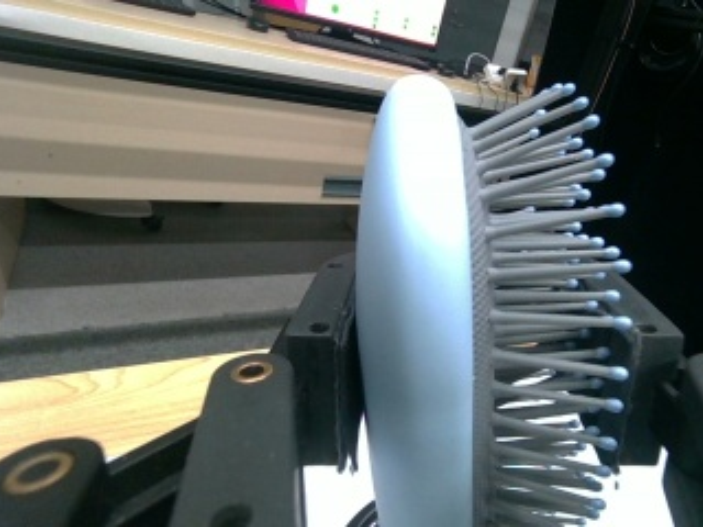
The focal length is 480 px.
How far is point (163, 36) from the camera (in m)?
0.98
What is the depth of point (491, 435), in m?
0.08
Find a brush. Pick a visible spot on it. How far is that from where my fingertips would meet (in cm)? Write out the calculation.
Where the fingertips would meet: at (454, 295), depth: about 11.4 cm
Brush: at (486, 367), depth: about 7.6 cm
Forward = object depth - fingertip depth = 7.6 - 11.4 = -3.8 cm
Right of the fingertips: about 0.2 cm
Down from the fingertips: about 0.9 cm
Total distance = sqrt(forward^2 + right^2 + down^2) = sqrt((-3.8)^2 + 0.2^2 + 0.9^2) = 3.9 cm
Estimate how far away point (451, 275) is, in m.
0.07
